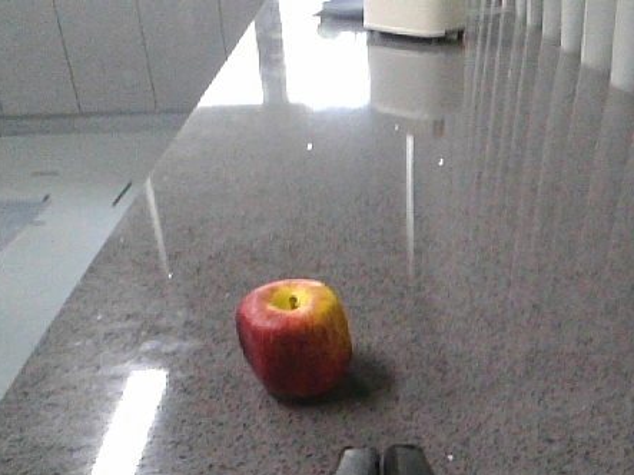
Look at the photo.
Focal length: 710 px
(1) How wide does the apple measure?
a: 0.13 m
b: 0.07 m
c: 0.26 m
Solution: b: 0.07 m
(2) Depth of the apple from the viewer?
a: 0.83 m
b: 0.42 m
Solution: b: 0.42 m
